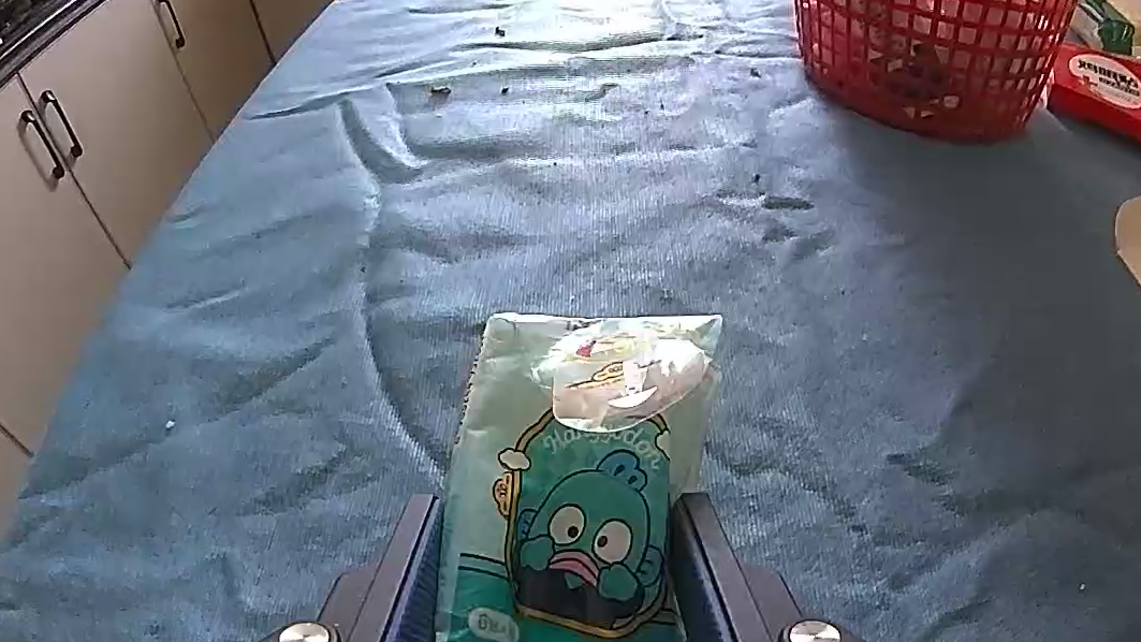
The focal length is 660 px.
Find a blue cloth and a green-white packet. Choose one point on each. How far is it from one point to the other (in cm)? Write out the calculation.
Blue cloth: pixel (954, 432), depth ≈ 17.8 cm
Green-white packet: pixel (585, 418), depth ≈ 11.7 cm
Difference across the image ≈ 11.9 cm
Depth difference = 17.8 - 11.7 = 6.1 cm
Total distance = sqrt(difference across the image^2 + depth difference^2) = sqrt(11.9^2 + 6.1^2) = 13.4 cm
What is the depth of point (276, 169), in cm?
32.3
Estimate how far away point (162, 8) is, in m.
0.99
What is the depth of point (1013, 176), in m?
0.26
